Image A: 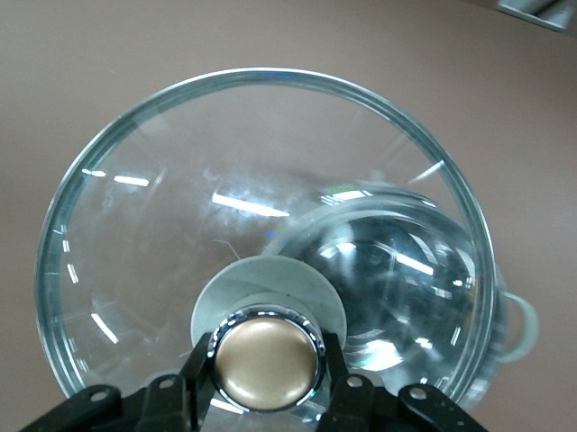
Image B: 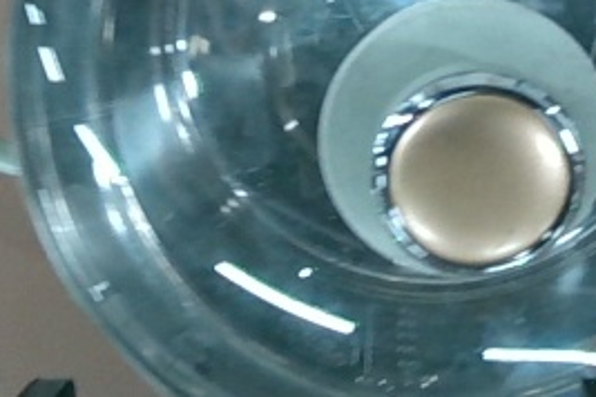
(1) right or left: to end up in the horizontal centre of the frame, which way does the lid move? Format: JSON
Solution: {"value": "left"}
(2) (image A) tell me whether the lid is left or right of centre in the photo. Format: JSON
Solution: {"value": "left"}
